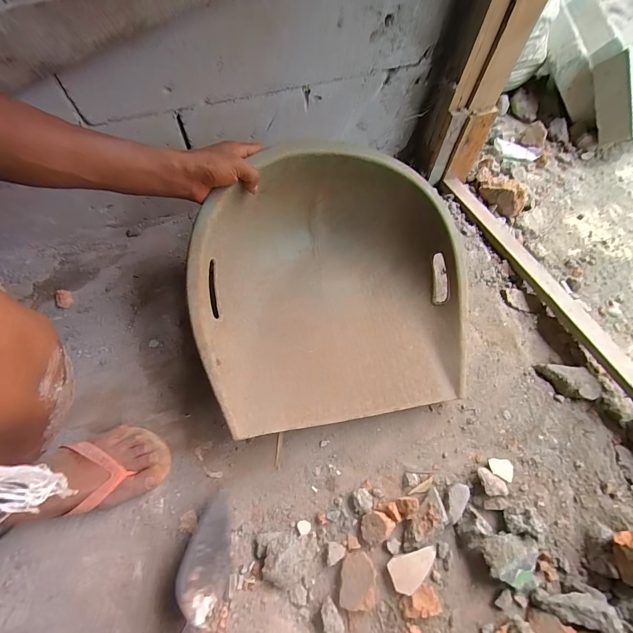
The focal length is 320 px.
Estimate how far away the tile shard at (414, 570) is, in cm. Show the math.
Edges: (387, 570), (436, 553)
Actual size ~ 7.0 cm
Size in pixels = sqrt((436 - 387)**2 + (570 - 553)**2) = 52 px
Depth = focal length * actual size / size in pixels = 320 * 7.0 / 52 = 43.1 cm
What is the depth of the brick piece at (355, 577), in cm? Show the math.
Edges: (358, 550), (356, 612)
Actual size ~ 8.3 cm
Size in pixels = sqrt((358 - 356)**2 + (612 - 550)**2) = 62 px
Depth = focal length * actual size / size in pixels = 320 * 8.3 / 62 = 42.8 cm
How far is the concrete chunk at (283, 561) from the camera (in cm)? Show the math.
Edges: (256, 547), (318, 547)
Actual size ~ 8.3 cm
Size in pixels = 318 - 256 = 62 px
Depth = focal length * actual size / size in pixels = 320 * 8.3 / 62 = 42.8 cm
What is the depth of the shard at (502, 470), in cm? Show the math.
Edges: (488, 468), (513, 468)
Actual size ~ 3.9 cm
Size in pixels = 513 - 488 = 25 px
Depth = focal length * actual size / size in pixels = 320 * 3.9 / 25 = 49.9 cm
